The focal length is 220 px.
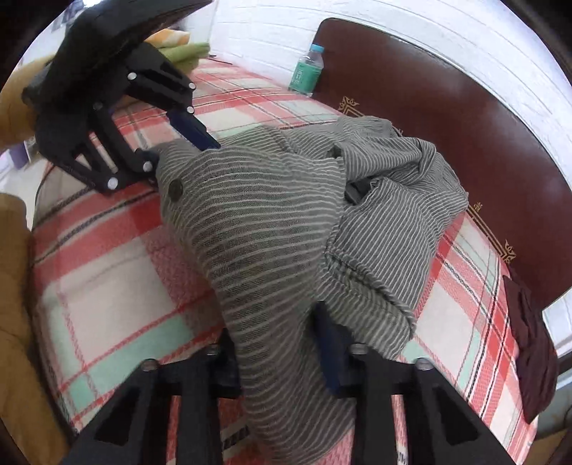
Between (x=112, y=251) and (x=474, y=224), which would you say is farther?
(x=474, y=224)

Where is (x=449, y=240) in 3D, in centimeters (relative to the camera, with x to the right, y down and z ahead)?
(22.1, -1.1, 23.8)

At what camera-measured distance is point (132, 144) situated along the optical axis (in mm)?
193

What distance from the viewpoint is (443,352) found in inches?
5.71

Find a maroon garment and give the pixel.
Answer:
[533, 358]

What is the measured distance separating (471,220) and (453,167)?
10.7 centimetres

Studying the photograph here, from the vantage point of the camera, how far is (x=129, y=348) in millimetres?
92

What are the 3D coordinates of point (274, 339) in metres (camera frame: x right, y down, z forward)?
(-0.005, 0.038, 0.087)

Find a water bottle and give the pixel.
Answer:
[307,72]

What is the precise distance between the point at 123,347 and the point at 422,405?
0.146 m

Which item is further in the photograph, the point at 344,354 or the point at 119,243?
the point at 119,243

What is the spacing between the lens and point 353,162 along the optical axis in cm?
17.6

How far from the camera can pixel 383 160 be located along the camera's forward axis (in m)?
0.186

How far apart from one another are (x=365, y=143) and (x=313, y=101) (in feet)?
1.059

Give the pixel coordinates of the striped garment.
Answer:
[268,222]

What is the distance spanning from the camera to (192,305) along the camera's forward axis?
12.3cm

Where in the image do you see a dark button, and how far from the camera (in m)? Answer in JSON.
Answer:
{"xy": [175, 187], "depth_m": 0.097}

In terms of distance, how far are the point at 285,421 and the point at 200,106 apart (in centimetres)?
39.9

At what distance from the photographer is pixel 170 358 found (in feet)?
0.326

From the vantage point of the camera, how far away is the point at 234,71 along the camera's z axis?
49.4 centimetres

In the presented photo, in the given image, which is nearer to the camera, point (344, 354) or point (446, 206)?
point (344, 354)
